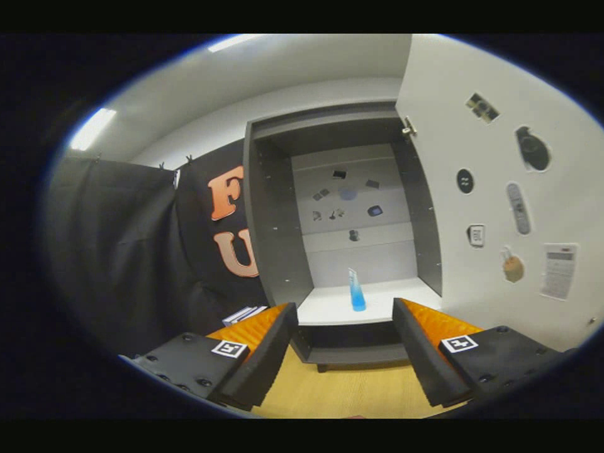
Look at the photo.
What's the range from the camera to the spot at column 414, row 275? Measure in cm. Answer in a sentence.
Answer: In camera coordinates, the spot at column 414, row 275 has a depth of 61.5 cm.
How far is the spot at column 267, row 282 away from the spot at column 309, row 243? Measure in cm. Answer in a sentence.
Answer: The estimated distance from the spot at column 309, row 243 to the spot at column 267, row 282 is 31.6 cm.
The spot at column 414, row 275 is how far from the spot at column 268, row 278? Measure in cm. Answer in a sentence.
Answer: The segment joining the spot at column 268, row 278 and the spot at column 414, row 275 has a length of 50.0 cm.
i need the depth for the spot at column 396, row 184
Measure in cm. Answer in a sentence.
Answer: In this image, the depth of the spot at column 396, row 184 is roughly 61.9 cm.
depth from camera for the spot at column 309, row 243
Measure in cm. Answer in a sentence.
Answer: The distance between the lens and the spot at column 309, row 243 is 71.4 cm.
